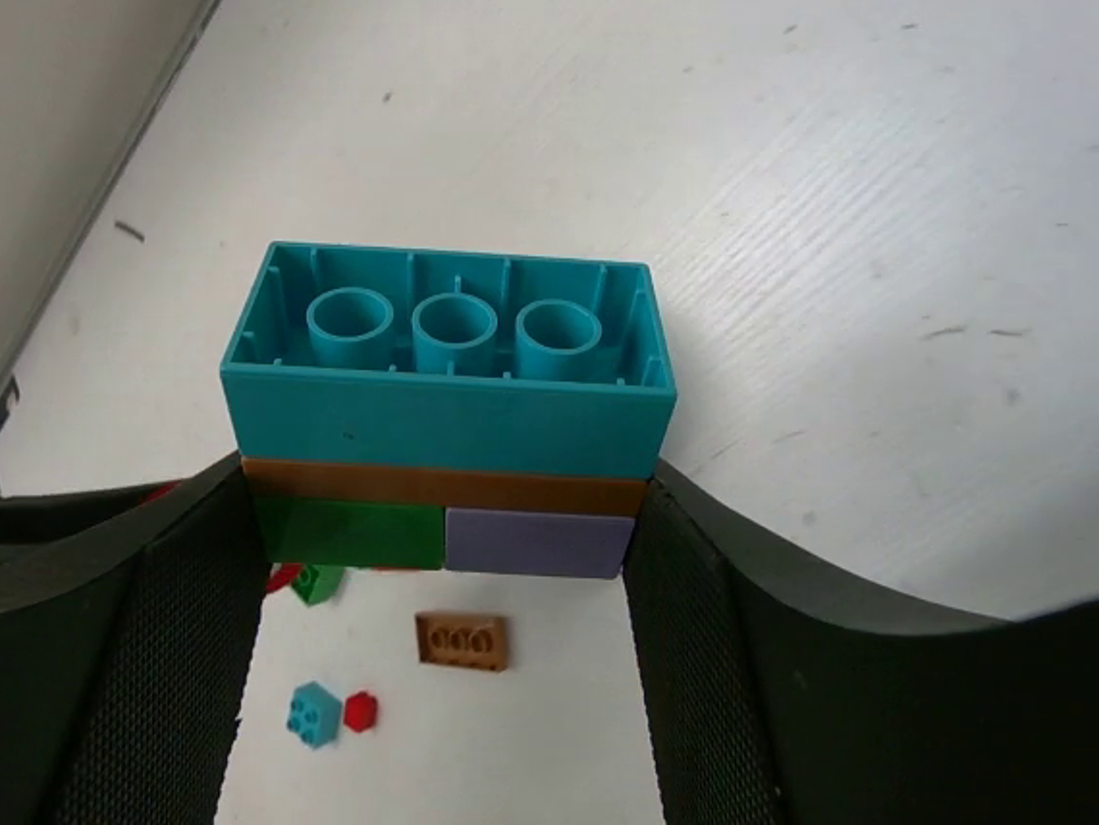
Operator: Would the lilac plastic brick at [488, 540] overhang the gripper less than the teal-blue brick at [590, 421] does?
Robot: yes
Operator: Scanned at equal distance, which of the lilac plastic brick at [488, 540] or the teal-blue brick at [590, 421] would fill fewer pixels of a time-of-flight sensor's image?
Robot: the lilac plastic brick
